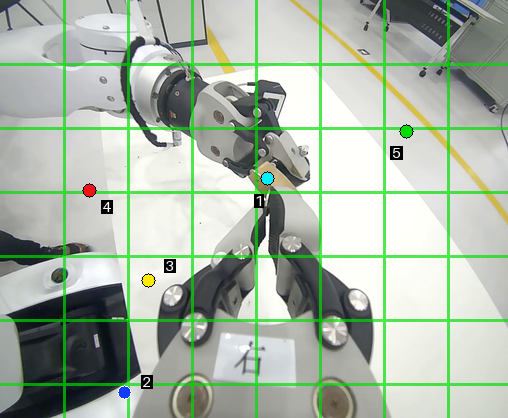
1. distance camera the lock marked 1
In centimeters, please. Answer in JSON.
{"value_cm": 15.5}
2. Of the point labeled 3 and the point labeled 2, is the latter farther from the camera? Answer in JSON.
{"value": true}
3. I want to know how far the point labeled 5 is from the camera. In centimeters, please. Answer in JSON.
{"value_cm": 160.1}
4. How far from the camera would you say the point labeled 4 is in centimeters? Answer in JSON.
{"value_cm": 120.9}
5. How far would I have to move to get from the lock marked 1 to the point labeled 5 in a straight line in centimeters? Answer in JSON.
{"value_cm": 204.3}
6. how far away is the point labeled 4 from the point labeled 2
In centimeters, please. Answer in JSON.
{"value_cm": 119.5}
